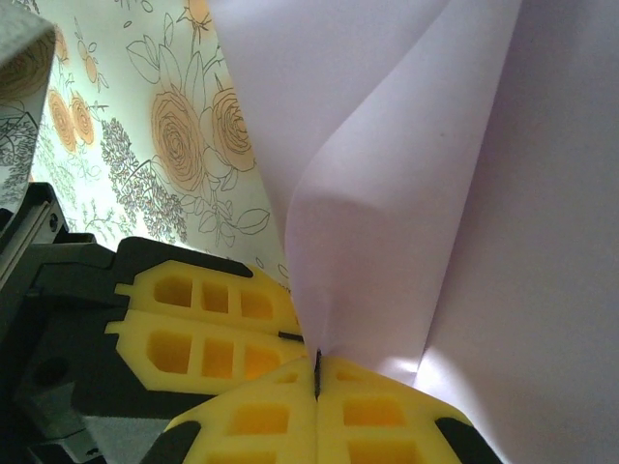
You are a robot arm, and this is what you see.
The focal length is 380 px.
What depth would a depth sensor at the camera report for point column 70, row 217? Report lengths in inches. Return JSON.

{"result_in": 12.2}

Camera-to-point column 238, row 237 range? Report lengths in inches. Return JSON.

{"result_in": 5.5}

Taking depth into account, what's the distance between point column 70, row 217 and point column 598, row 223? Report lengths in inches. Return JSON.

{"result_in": 13.8}

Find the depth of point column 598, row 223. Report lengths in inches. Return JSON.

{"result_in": 2.4}

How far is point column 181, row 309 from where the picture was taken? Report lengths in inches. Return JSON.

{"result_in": 3.8}

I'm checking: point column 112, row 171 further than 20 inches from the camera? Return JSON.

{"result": false}

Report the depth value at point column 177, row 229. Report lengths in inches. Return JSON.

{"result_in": 6.8}

